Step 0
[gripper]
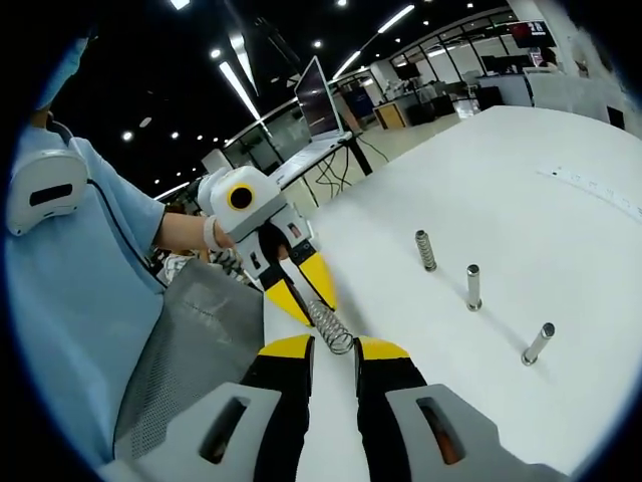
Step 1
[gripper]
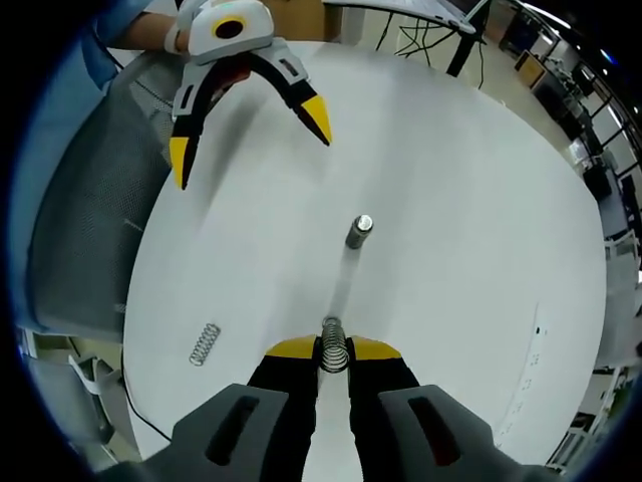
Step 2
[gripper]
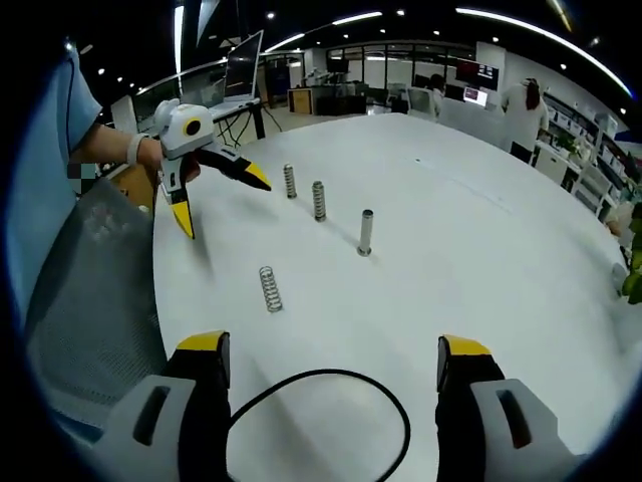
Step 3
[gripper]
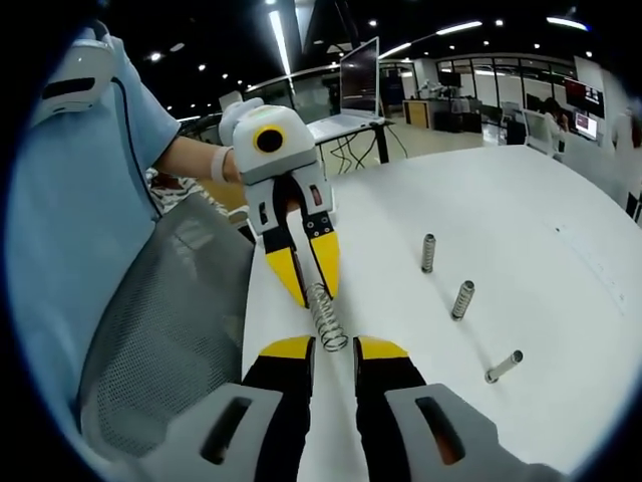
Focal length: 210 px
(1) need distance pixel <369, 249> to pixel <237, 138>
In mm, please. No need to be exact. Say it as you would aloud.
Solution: Two hundred forty-eight millimetres
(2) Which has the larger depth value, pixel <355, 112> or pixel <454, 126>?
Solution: Pixel <454, 126>
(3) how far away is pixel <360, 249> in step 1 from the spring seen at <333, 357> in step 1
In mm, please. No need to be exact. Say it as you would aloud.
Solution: One hundred twenty millimetres
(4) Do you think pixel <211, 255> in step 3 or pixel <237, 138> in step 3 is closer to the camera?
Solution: Pixel <237, 138> in step 3
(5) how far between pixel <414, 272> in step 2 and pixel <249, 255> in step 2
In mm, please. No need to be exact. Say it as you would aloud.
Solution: Two hundred four millimetres
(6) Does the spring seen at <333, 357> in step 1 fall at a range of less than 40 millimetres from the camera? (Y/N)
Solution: N
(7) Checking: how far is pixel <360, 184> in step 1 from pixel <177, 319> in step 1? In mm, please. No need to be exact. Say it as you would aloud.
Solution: Two hundred fifty-four millimetres
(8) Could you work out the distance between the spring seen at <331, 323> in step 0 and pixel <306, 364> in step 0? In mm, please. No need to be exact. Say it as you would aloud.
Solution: Fifty-nine millimetres
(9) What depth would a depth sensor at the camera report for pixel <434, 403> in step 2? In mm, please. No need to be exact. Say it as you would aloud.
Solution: One hundred twenty-seven millimetres
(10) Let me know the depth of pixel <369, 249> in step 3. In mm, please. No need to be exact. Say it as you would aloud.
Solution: Three hundred thirty millimetres
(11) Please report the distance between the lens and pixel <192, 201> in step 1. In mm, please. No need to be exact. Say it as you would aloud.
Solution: Two hundred twelve millimetres
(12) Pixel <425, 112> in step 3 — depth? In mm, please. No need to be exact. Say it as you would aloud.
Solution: Three thousand six hundred fifty-five millimetres
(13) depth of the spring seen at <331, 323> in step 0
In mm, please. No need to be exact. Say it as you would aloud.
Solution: One hundred thirty-six millimetres
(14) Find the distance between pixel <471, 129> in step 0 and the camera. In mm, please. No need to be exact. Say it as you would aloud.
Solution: Five hundred twenty-four millimetres
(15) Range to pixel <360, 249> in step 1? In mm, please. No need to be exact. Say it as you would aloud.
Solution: Two hundred five millimetres
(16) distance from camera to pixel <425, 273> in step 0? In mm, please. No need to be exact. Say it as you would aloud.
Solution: Two hundred forty-eight millimetres
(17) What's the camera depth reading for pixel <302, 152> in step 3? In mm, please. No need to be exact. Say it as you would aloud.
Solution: One hundred seventy-eight millimetres
